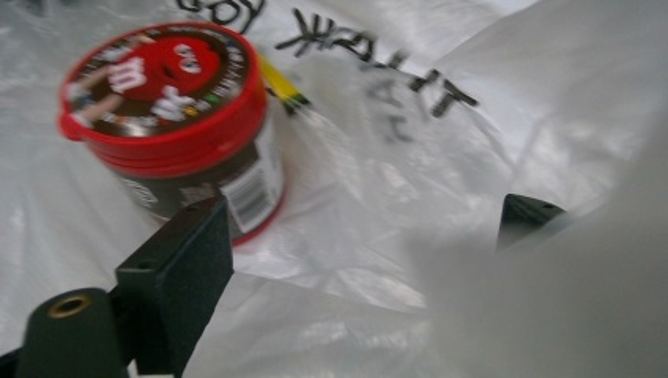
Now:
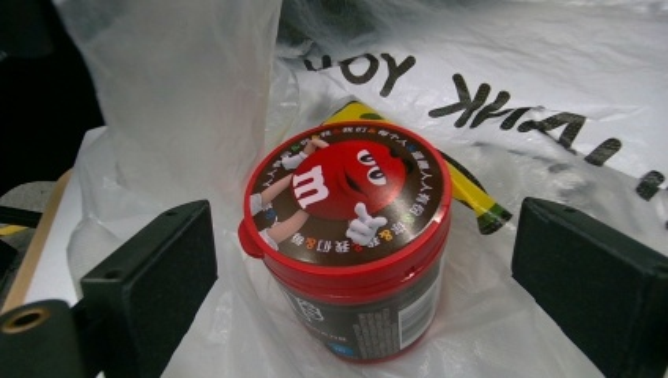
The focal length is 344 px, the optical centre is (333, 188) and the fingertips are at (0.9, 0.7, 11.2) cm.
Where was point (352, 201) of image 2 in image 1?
[162, 84]
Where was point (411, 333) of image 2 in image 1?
[250, 215]
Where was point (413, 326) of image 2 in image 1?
[249, 208]
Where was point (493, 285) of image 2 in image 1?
[331, 182]
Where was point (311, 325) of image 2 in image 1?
[151, 211]
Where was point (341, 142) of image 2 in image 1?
[165, 39]
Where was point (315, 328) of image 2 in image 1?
[156, 214]
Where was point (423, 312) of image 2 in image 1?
[254, 195]
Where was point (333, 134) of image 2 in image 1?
[159, 32]
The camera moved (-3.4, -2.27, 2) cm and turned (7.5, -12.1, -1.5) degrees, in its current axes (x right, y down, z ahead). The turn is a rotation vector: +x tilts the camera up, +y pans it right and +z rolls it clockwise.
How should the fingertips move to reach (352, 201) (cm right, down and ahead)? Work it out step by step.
Match in image 1: (162, 84)
Lens distortion: small
Without the rotation = (162, 84) rotated by (-7.5, 12.1, 1.5) degrees = (251, 134)
Parallax in x = 251 − 352 = -101 px
Pixels from centre = 251 − 333 = -82 px
Depth = (focal length × move right − pixels from centre × move ahead) / parallax = (344 × (-3.4) − (-82) × 2) / (-101) = (-1169.6 − (-164)) / (-101) = -1005.6 / (-101) = 10.0 cm
Right of the camera = (x − centre x) × depth / focal length = (352 − 333) × 10.0 / 344 = 0.6 cm
Down from the camera = (y − centre y) × depth / focal length = (201 − 188) × 10.0 / 344 = 0.4 cm
From the fingertips = (right, down, depth) − fingertips = (0.6, 0.4, 10.0) − (0.9, 0.7, 11.2) = (-0.3, -0.3, -1.2) cm
Between the fingers? yes
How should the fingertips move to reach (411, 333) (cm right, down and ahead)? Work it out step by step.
Match in image 1: (250, 215)
Lens distortion: small
Without the rotation = (250, 215) rotated by (-7.5, 12.1, 1.5) degrees = (322, 259)
Parallax in x = 322 − 411 = -89 px
Pixels from centre = 322 − 333 = -11 px
Depth = (focal length × move right − pixels from centre × move ahead) / parallax = (344 × (-3.4) − (-11) × 2) / (-89) = (-1169.6 − (-22)) / (-89) = -1147.6 / (-89) = 12.9 cm
Right of the camera = (x − centre x) × depth / focal length = (411 − 333) × 12.9 / 344 = 2.9 cm
Down from the camera = (y − centre y) × depth / focal length = (333 − 188) × 12.9 / 344 = 5.4 cm
From the fingertips = (right, down, depth) − fingertips = (2.9, 5.4, 12.9) − (0.9, 0.7, 11.2) = (2.0, 4.7, 1.7) cm
Between the fingers? no
